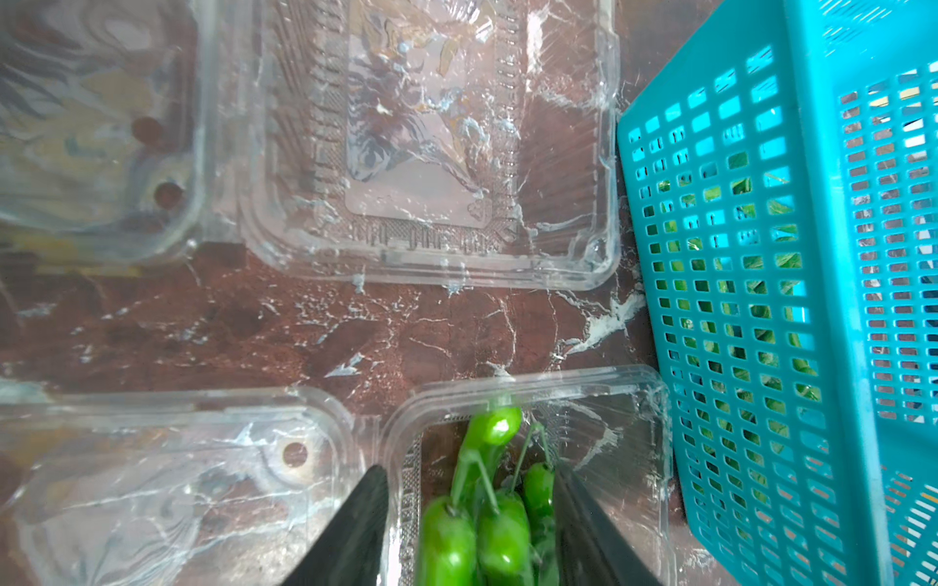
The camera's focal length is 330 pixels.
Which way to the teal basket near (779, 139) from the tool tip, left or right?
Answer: Right.
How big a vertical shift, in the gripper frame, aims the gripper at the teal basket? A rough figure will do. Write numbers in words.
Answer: Eighty millimetres up.
